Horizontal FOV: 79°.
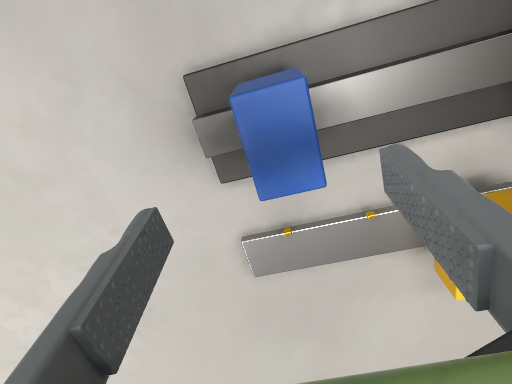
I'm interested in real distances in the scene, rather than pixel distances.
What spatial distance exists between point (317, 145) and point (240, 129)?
47 millimetres

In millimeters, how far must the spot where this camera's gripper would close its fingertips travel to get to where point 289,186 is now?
55

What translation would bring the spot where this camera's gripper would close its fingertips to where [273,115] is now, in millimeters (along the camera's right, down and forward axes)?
(4, -48, 32)

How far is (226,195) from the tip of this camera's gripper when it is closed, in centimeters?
16.2

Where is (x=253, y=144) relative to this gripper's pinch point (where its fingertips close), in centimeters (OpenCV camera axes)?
(-0.7, -3.2, 4.1)

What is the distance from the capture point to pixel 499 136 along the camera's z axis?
268 mm

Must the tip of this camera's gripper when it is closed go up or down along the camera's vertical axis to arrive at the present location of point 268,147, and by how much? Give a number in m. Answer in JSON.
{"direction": "up", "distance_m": 0.030}

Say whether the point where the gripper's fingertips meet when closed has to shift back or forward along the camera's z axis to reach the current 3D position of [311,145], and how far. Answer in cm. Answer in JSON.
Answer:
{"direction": "forward", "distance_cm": 3.9}

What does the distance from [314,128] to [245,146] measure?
0.138 feet

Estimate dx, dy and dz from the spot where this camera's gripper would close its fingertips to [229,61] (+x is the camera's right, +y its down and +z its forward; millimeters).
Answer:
(-26, -106, 98)

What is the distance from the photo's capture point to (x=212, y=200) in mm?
308

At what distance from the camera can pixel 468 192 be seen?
8.9 cm

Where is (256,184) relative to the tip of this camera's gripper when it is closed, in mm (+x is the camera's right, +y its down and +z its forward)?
(-5, -8, 53)

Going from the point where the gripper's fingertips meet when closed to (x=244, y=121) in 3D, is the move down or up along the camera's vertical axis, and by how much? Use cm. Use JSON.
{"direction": "up", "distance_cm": 4.5}

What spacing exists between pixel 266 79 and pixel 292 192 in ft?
0.245

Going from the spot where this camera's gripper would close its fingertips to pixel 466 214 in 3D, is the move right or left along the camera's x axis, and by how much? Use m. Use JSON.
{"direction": "right", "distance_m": 0.049}

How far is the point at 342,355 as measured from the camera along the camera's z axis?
0.402 m

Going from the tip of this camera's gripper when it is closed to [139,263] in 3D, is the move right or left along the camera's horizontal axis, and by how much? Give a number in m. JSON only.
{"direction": "left", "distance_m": 0.052}

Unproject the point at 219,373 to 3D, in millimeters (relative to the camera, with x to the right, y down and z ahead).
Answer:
(-51, 251, 430)

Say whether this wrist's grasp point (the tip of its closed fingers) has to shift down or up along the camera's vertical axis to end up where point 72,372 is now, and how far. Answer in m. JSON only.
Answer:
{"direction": "down", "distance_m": 0.046}
